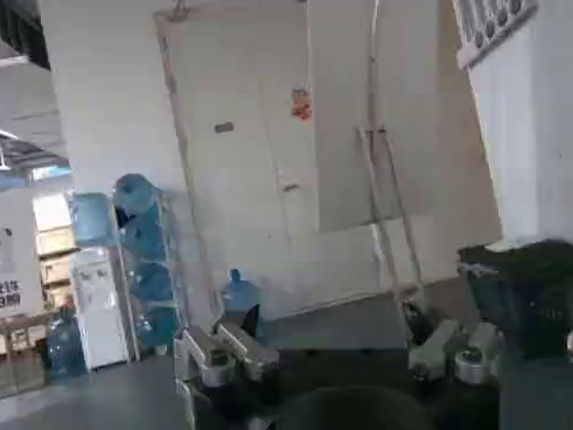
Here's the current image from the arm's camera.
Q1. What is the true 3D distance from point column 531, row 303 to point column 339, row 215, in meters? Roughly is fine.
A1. 0.92 meters

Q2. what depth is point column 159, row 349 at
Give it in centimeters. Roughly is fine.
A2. 324 centimeters

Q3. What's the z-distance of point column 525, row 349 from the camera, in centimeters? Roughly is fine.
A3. 156 centimeters

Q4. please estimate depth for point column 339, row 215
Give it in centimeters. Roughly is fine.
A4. 156 centimeters

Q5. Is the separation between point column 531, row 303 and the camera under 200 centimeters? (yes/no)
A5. yes

